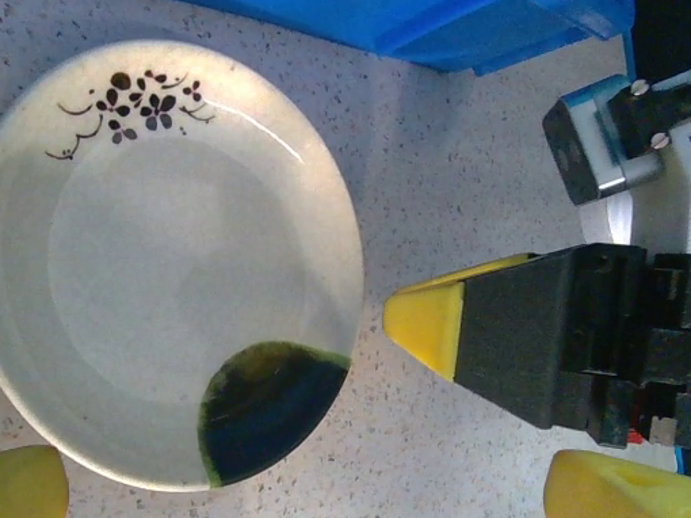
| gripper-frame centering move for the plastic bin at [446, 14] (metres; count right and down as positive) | +0.059, -0.074 |
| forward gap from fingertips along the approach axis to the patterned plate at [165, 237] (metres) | 0.107 |
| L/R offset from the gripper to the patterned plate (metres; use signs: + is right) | -0.050 |
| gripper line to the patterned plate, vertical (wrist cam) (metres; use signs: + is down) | -0.002 |
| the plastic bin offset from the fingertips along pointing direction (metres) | 0.184 |
